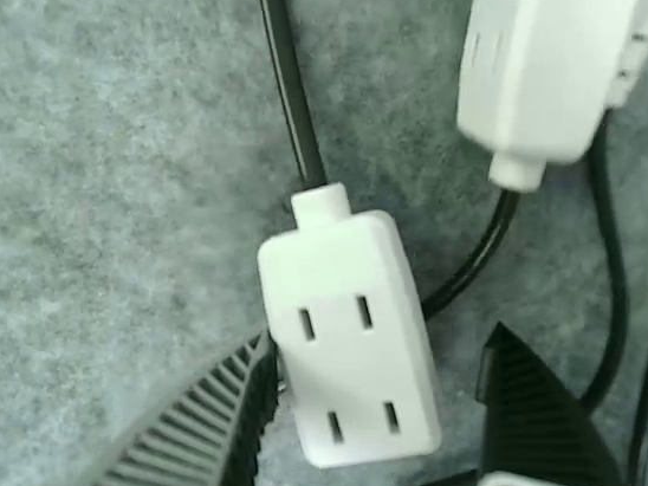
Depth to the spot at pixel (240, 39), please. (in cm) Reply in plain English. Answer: Maybe 10.3 cm.
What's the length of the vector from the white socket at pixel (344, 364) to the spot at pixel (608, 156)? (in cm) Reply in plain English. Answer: That's roughly 6.6 cm.
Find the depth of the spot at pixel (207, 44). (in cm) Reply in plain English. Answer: I'd estimate 10.4 cm.
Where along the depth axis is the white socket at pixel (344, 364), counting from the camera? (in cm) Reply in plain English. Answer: 9.9 cm from the camera.
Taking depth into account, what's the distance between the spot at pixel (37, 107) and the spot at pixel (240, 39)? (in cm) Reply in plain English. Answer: That's roughly 4.3 cm.
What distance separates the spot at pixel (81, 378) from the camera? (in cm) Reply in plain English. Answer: The camera is 12.3 cm from the spot at pixel (81, 378).
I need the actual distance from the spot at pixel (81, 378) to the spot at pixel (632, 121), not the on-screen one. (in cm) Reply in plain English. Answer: The distance is about 12.9 cm.
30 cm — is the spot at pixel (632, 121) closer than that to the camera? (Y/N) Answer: Y.
